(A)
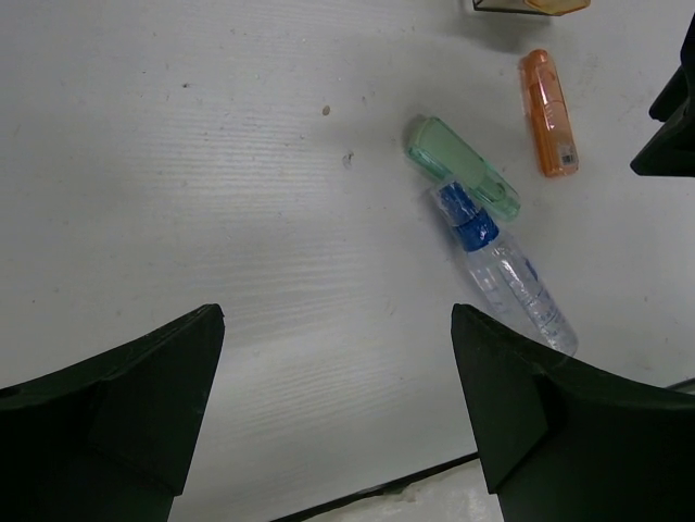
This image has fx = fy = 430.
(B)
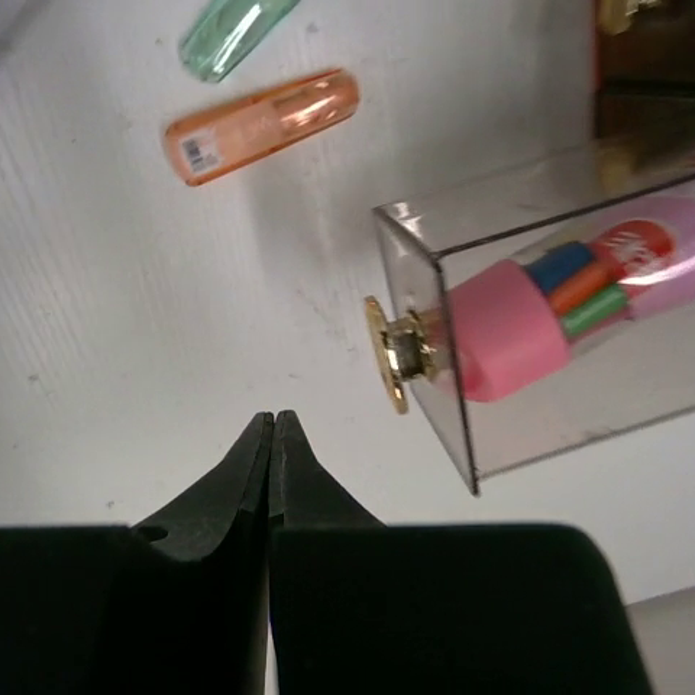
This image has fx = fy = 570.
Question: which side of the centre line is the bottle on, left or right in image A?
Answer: right

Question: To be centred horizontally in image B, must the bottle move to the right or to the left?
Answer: right

